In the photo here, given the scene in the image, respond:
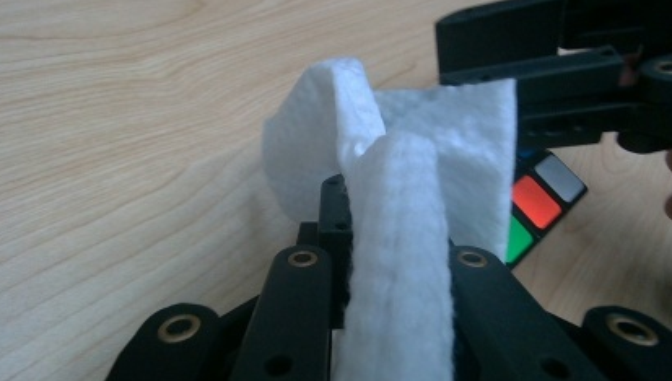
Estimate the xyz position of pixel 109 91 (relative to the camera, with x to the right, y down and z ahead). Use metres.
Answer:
(-0.096, -0.042, 0.148)

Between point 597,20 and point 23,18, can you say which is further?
point 23,18

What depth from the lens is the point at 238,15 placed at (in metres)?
0.199

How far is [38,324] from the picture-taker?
3.93 inches

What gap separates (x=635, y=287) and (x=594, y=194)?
0.183ft

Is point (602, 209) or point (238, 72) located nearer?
point (238, 72)

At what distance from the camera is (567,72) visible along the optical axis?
0.280ft

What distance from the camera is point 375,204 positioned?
2.59 inches

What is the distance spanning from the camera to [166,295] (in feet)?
0.373

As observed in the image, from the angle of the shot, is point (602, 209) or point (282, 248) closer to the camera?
point (282, 248)

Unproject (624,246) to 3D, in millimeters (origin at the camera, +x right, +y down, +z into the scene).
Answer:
(158, 31, 192)

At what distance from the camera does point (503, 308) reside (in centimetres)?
6.0

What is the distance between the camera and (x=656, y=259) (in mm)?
194

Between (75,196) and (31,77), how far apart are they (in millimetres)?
60

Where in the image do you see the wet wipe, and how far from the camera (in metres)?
(396, 209), 0.064 metres

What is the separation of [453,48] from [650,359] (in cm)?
10.3

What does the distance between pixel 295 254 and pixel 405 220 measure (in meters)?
0.026

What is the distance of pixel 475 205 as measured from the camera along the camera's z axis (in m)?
0.085
